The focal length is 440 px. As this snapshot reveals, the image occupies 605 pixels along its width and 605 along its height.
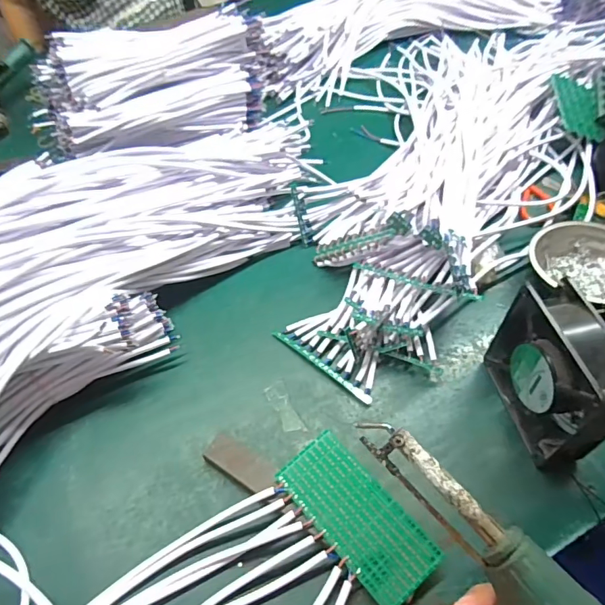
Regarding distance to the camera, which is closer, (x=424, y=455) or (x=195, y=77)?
(x=424, y=455)

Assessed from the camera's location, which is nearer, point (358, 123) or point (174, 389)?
point (174, 389)

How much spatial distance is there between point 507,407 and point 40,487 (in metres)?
0.46

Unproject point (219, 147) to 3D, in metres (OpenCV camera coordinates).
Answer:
(-0.112, -0.203, 0.606)

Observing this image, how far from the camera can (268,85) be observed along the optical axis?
840 millimetres

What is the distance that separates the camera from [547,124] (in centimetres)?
72.1

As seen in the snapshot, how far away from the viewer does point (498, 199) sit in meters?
0.61

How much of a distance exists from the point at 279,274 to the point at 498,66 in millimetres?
508

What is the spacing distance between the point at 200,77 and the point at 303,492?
1.980ft

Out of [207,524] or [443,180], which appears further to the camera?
[443,180]

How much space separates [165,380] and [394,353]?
0.803 feet

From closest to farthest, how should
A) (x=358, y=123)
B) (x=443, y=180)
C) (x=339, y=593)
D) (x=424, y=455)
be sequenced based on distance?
(x=424, y=455), (x=339, y=593), (x=443, y=180), (x=358, y=123)

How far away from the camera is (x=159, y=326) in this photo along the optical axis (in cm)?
46.8

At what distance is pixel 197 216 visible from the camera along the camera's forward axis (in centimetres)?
53.7

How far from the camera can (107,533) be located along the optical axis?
35.8cm

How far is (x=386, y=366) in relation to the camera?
0.47 meters

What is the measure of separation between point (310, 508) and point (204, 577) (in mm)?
101

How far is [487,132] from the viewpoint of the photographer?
0.62 metres

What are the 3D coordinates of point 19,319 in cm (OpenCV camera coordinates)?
(-26.3, 1.6, 39.9)

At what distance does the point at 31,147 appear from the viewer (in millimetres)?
782

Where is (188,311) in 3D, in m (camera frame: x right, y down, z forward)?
(-0.137, 0.013, 0.521)

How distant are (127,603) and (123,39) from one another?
71.3 centimetres

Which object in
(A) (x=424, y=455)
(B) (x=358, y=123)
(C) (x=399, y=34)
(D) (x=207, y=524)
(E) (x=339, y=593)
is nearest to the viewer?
(A) (x=424, y=455)
